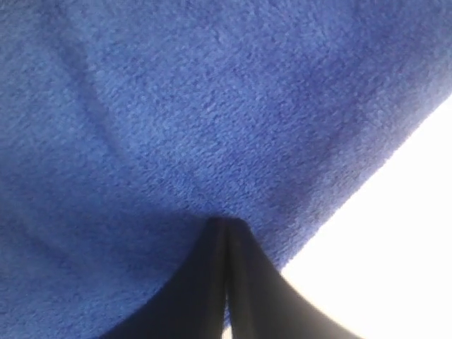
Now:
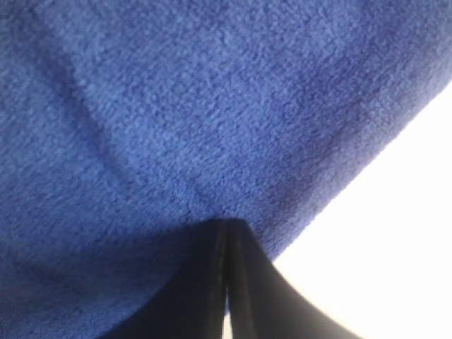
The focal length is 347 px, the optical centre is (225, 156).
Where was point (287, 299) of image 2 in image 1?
on the gripper
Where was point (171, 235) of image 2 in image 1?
moved
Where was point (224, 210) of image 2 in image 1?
moved
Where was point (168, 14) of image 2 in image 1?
moved
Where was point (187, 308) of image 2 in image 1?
on the gripper
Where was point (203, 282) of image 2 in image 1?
on the gripper
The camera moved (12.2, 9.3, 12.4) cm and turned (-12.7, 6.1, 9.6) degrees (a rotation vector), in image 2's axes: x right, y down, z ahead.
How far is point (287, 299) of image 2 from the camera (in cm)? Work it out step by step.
Same point in image 1: it moves with the camera, so can't triangulate
Depth by eye ≈ 7.2 cm
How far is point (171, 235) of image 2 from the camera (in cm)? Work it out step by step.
Same point in image 1: it moved, so can't triangulate
Depth by eye ≈ 10.9 cm
